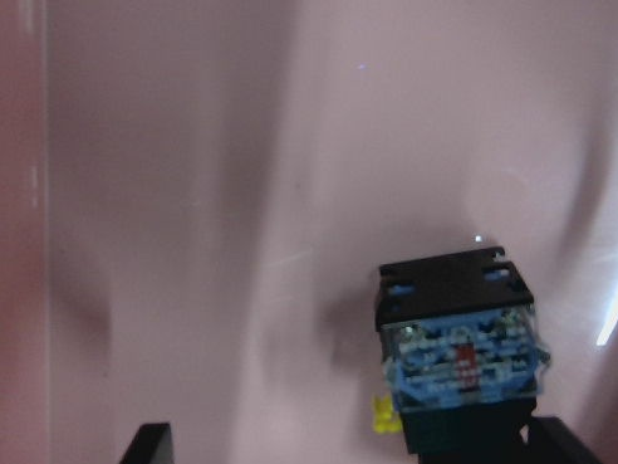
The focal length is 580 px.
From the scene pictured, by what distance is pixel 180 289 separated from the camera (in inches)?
6.30

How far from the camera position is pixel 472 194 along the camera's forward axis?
14.6 centimetres

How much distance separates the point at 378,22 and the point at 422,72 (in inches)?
0.60

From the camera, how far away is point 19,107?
0.439 ft

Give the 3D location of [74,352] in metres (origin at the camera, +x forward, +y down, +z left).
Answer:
(0.170, 0.035, 0.068)

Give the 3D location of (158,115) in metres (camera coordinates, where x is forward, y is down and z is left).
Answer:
(0.141, -0.028, 0.037)

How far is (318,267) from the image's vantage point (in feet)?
0.511

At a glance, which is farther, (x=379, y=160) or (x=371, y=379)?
(x=371, y=379)

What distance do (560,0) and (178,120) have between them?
91 mm

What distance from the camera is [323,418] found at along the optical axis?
0.574 ft

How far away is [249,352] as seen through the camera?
0.167m

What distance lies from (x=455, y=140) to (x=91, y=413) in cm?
13.3

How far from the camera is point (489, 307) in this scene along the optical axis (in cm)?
12.8

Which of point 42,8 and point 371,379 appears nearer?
point 42,8

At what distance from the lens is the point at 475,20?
13.1 cm

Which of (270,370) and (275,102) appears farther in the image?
(270,370)

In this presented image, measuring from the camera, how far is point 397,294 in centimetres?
13.9

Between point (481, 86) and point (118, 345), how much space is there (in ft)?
0.395

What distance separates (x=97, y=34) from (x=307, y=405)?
115 mm

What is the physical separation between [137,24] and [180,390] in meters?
0.103

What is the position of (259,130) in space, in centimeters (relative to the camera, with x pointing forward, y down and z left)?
(14.2, -2.5, 1.2)
